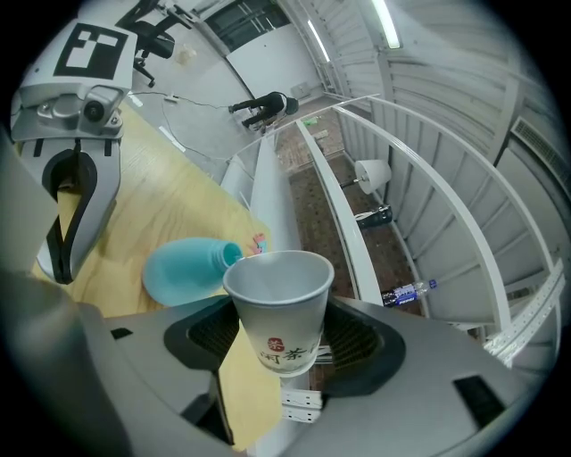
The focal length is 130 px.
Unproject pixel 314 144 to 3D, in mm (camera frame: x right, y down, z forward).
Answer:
(211, -561, 787)

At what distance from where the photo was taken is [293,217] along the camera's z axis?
1286 millimetres

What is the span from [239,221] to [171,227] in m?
0.18

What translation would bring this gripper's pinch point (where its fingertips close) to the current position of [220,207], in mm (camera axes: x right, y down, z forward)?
(-139, -106, 196)

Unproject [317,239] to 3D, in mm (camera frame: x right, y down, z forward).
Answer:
(311, 89, 1177)

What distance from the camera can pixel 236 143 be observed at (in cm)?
205.5

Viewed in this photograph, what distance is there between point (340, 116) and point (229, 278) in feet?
5.35

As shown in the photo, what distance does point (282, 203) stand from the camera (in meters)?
1.14

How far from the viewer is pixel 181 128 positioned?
110.7 cm

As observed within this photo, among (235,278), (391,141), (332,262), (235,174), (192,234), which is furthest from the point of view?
(235,174)

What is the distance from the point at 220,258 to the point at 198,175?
26.1 cm

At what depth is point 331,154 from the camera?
1.60 m

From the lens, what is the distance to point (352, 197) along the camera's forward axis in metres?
1.22

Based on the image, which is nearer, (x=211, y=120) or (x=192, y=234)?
(x=192, y=234)

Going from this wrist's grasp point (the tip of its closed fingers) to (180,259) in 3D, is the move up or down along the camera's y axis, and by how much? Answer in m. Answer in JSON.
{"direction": "up", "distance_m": 0.027}

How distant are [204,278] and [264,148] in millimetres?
1453

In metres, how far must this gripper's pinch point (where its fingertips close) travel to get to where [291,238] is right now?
0.93

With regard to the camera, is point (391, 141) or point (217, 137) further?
point (217, 137)

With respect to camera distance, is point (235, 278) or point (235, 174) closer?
point (235, 278)

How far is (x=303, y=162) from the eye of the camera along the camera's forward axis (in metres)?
1.85

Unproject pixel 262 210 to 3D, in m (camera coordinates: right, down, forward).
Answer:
(-0.116, -0.116, 0.792)

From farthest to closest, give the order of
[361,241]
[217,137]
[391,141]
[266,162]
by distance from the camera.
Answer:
[217,137] → [266,162] → [391,141] → [361,241]

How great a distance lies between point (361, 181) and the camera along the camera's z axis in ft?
2.55

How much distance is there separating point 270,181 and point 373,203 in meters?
0.94

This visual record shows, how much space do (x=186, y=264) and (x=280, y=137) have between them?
355.2 centimetres

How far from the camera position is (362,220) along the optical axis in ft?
1.68

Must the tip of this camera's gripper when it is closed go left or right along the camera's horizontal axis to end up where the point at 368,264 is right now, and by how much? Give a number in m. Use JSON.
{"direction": "right", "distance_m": 0.249}
